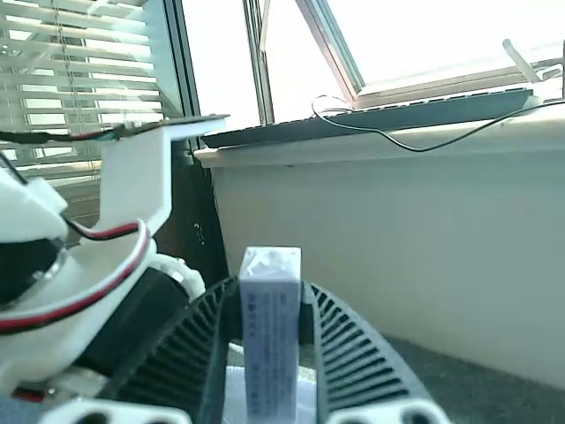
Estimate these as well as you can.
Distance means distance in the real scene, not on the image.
The spot at pixel x=333, y=276 and the spot at pixel x=284, y=226 are 0.11 meters apart.
The spot at pixel x=154, y=374 sits 0.08 meters from the camera.
Comparing the spot at pixel x=240, y=49 and the spot at pixel x=433, y=102, the smaller distance from the camera belongs to the spot at pixel x=433, y=102.
The spot at pixel x=504, y=376 appears at a camera distance of 0.42 meters.
Along the camera's viewing axis, the spot at pixel x=284, y=226 is 0.62 meters out.
